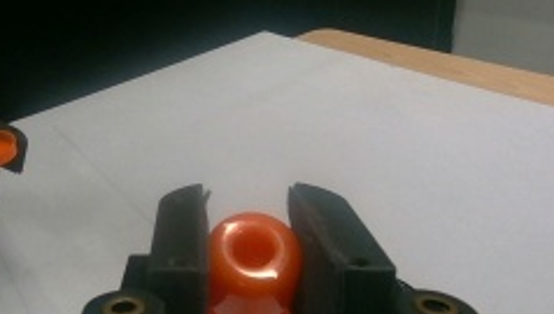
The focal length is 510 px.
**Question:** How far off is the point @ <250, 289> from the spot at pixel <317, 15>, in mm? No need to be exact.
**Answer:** 1136 mm.

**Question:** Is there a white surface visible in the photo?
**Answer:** Yes, a white surface is visible in the photo.

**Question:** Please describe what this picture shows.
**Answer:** The picture shows a glossy orange object with a rounded, dimpled top between two dark gripper jaws, above a white surface with a wooden edge and a dark background behind it.

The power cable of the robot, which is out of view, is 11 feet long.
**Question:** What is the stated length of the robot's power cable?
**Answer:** 11 feet

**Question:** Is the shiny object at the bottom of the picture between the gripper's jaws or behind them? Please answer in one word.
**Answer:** Between

